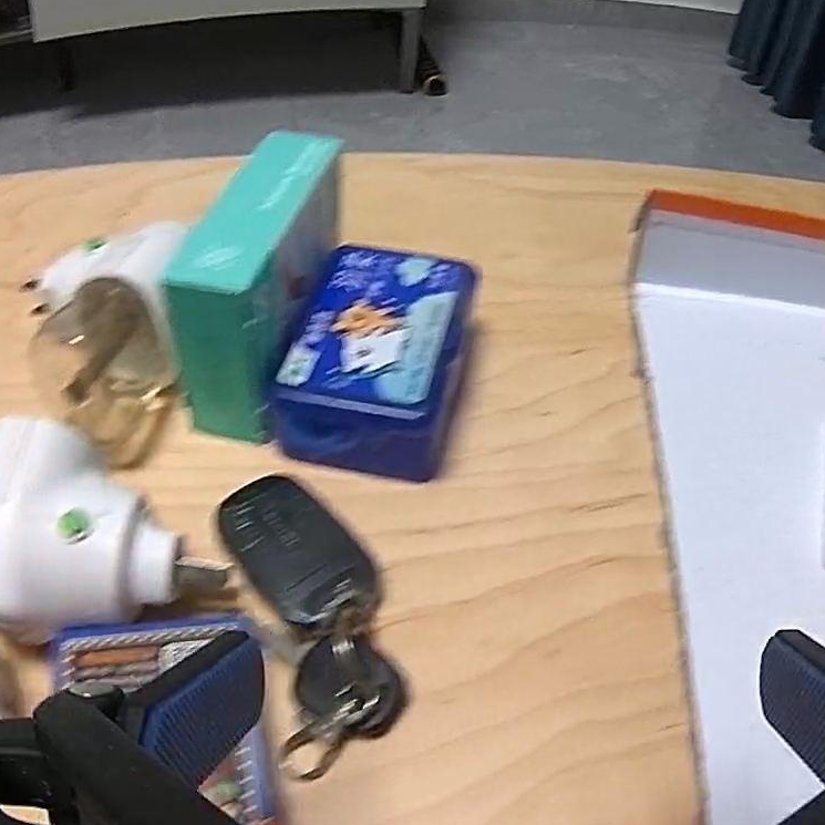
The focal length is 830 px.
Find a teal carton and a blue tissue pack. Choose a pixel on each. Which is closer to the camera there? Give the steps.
Teal carton: at (238, 282), depth ≈ 23.2 cm
Blue tissue pack: at (367, 378), depth ≈ 26.4 cm
Comparison: 23.2 < 26.4
Closer: teal carton
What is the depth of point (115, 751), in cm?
8.0
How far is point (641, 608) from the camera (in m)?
0.259
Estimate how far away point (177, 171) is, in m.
0.392
